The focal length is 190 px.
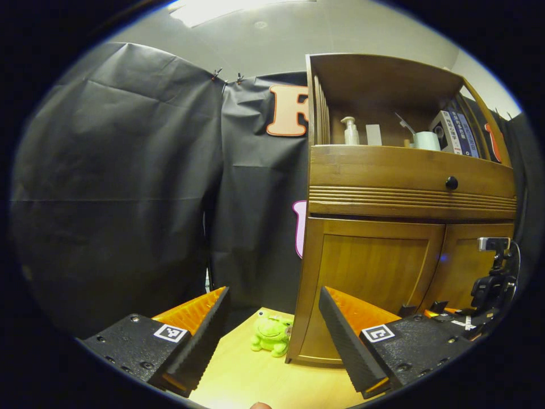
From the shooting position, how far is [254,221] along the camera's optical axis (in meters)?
0.667

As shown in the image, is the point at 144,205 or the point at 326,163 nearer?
the point at 326,163

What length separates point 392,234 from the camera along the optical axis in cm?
25.2

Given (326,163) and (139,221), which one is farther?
(139,221)

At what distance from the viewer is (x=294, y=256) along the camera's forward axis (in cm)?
67.4

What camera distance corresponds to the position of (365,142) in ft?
1.853

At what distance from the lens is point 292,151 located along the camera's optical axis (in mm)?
678

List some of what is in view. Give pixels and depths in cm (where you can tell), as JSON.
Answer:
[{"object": "pump bottle", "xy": [350, 130], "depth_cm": 48.4}, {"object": "black knob", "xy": [451, 183]}, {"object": "light table", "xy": [249, 380]}, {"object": "wooden shoe cabinet", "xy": [413, 181], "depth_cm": 23.5}, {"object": "green frog toy", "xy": [271, 334], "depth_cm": 42.3}]

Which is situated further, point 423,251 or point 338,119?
point 338,119

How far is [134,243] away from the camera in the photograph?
356mm

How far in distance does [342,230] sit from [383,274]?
0.123 meters

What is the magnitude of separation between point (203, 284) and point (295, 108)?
0.938m

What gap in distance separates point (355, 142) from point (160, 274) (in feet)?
2.419

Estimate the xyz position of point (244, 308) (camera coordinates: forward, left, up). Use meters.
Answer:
(0.695, 0.132, -0.538)

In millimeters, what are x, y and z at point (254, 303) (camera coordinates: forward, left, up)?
(714, 87, -509)

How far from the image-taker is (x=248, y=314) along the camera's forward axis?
2.309 ft

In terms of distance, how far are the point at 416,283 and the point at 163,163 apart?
0.687 m

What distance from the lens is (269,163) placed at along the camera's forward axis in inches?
26.66
